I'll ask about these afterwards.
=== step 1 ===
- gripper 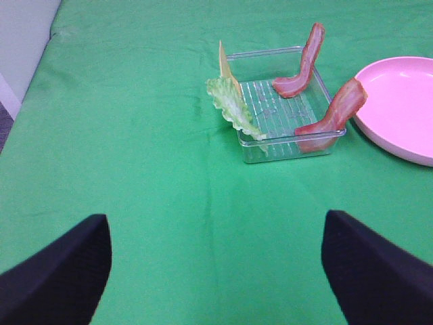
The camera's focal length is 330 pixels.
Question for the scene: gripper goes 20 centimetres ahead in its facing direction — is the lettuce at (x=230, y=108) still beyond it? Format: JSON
{"result": true}
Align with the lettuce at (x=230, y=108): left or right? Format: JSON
{"result": "right"}
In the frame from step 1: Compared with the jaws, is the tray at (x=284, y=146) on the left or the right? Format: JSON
{"result": "right"}
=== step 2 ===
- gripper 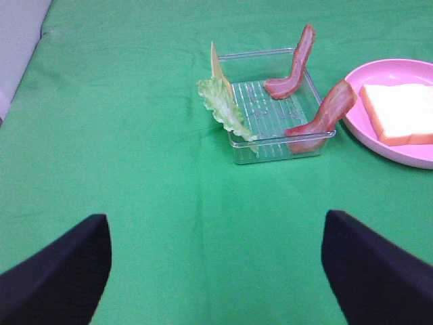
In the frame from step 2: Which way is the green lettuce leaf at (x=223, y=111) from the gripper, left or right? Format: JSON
{"result": "right"}
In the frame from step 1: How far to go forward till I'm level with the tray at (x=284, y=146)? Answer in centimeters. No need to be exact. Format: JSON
{"result_cm": 30}
